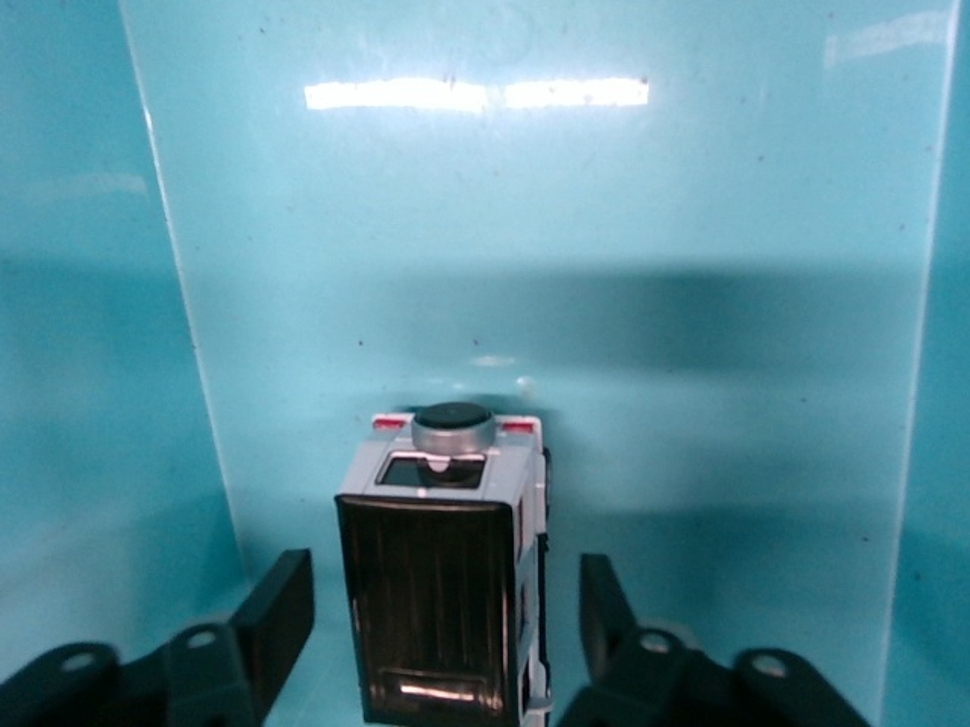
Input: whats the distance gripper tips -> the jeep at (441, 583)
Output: About 26 mm.
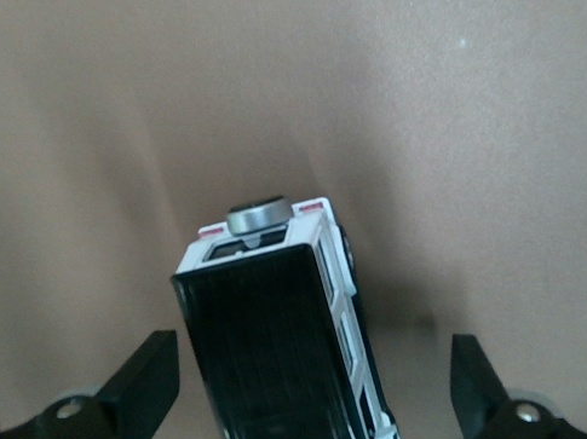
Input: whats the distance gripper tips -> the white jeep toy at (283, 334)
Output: About 41 mm.
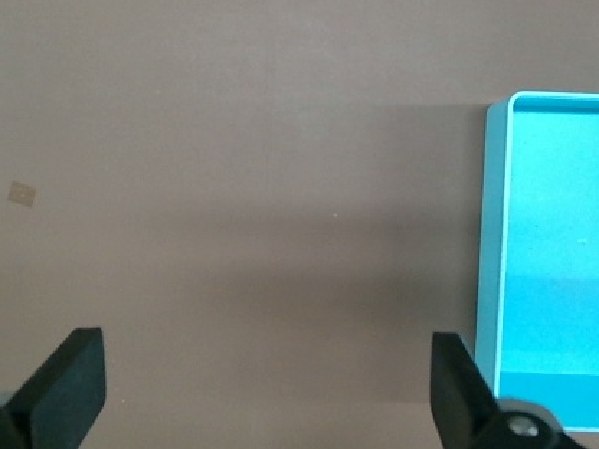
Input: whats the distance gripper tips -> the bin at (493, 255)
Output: About 442 mm.
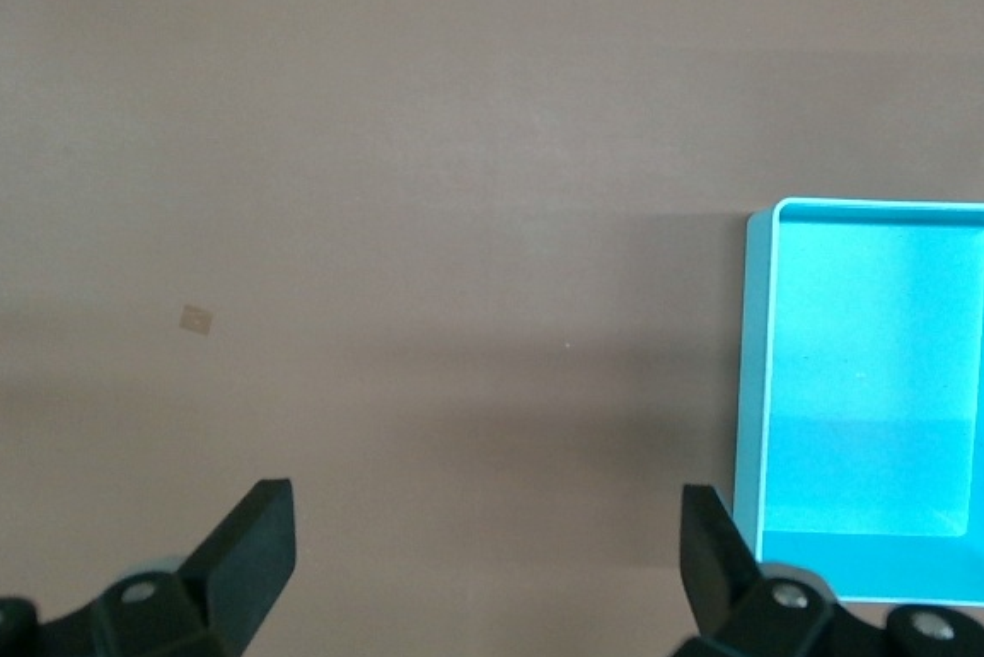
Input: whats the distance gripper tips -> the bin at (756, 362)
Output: About 441 mm.
